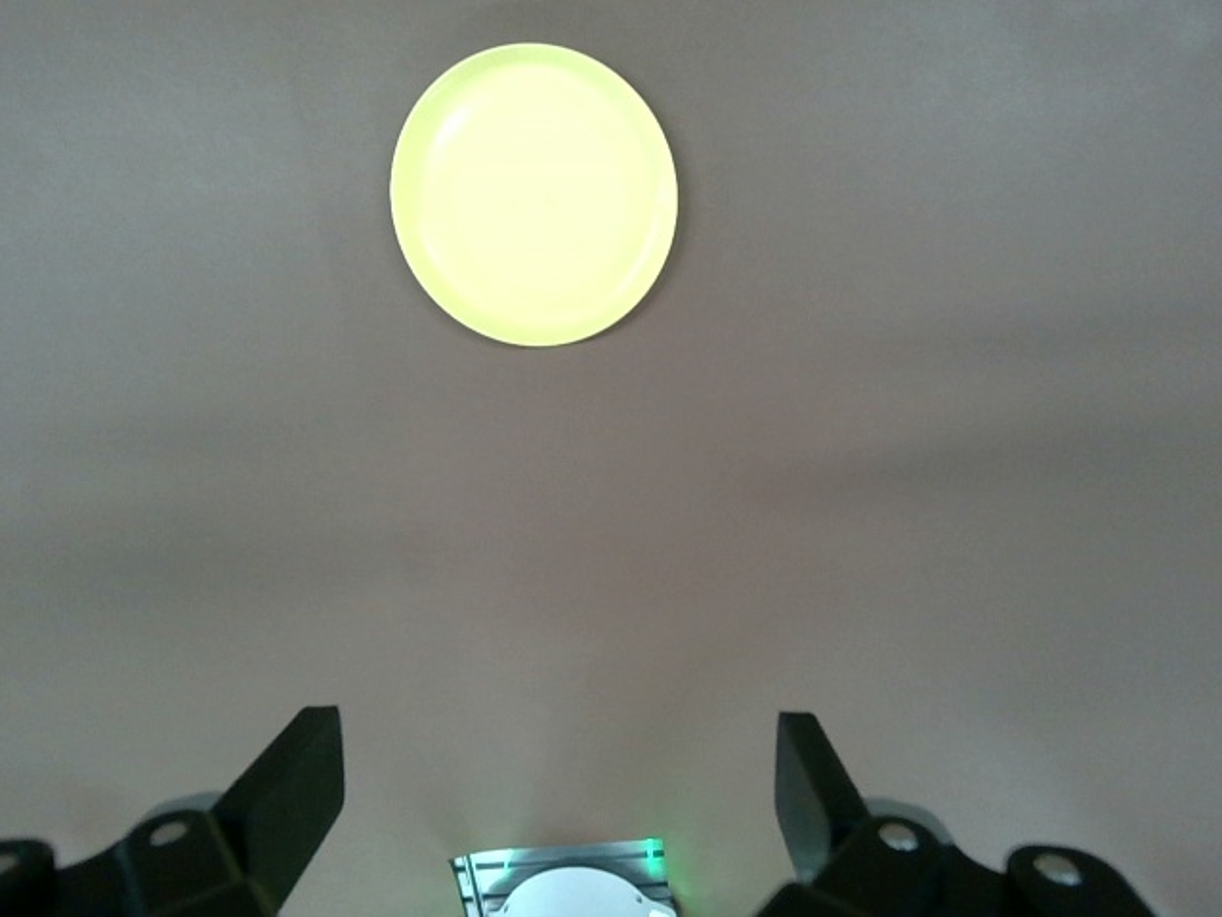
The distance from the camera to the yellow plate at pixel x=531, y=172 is 479 mm.
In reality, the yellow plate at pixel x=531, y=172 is 185 mm wide.
